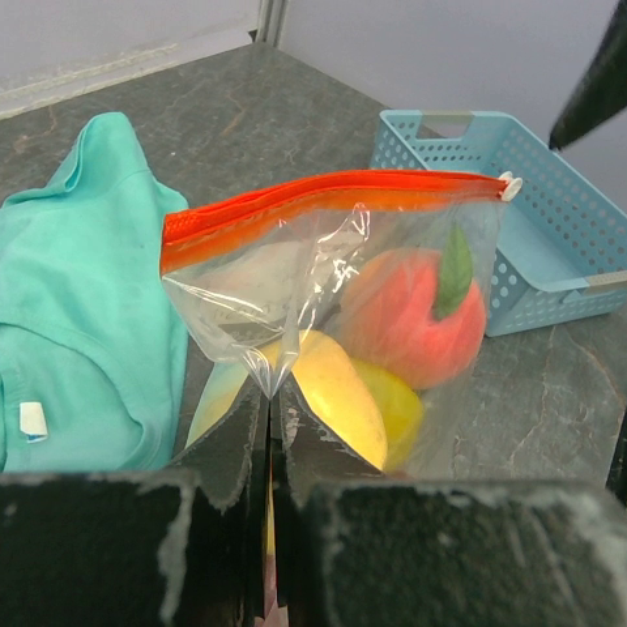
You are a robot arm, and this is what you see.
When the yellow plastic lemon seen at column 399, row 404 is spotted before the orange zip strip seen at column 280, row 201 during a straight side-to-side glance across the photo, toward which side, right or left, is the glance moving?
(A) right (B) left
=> B
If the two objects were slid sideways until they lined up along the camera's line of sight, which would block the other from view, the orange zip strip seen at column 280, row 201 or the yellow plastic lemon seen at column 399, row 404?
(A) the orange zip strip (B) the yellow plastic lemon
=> A
